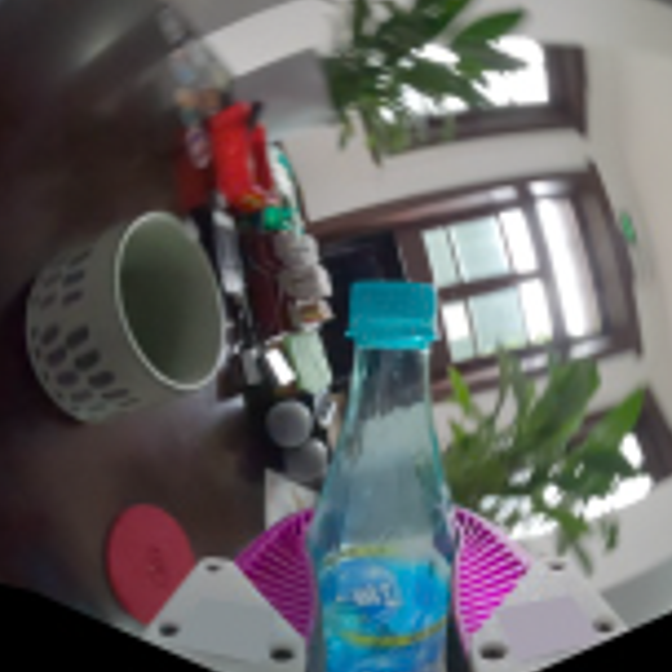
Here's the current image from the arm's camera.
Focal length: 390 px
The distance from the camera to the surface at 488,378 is 323.7 cm.
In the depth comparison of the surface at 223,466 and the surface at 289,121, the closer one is the surface at 223,466.
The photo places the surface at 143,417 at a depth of 26.0 cm.
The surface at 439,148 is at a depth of 314.2 cm.
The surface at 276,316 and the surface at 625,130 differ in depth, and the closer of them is the surface at 276,316.
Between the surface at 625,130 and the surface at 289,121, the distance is 357.9 cm.
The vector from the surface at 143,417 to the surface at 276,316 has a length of 27.6 cm.
